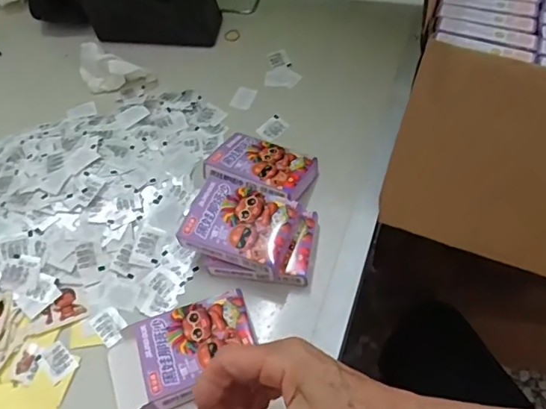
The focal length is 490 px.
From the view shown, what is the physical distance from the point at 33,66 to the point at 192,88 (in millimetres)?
211

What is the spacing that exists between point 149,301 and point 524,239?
32.6 centimetres

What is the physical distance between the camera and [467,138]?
424mm

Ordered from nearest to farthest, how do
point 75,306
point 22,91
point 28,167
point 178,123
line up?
point 75,306 < point 28,167 < point 178,123 < point 22,91

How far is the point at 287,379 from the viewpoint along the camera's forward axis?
27.6 cm

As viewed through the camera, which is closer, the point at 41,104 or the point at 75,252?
the point at 75,252

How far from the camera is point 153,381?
38.0 centimetres

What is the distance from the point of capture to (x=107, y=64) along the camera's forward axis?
0.556 m

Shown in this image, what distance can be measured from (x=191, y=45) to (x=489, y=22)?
0.340 meters

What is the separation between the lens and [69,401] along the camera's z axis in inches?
15.63

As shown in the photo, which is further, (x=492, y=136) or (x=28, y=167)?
(x=28, y=167)

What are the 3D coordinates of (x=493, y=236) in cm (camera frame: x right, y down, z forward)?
(19.4, 2.8, 41.9)

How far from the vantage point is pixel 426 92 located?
17.63 inches

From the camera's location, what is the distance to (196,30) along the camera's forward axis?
1.937ft

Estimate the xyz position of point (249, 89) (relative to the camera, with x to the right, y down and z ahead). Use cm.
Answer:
(-2.6, -13.0, 55.2)

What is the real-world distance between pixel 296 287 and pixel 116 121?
0.268 meters

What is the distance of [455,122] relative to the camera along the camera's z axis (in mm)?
430

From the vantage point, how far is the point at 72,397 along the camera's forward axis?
39.8 centimetres

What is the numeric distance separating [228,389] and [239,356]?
4.6cm

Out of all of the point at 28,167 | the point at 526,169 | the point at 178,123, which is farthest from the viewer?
the point at 178,123

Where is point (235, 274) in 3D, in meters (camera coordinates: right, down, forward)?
(-0.033, 0.062, 0.432)

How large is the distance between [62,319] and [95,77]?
0.949 ft

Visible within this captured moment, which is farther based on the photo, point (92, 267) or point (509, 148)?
point (92, 267)
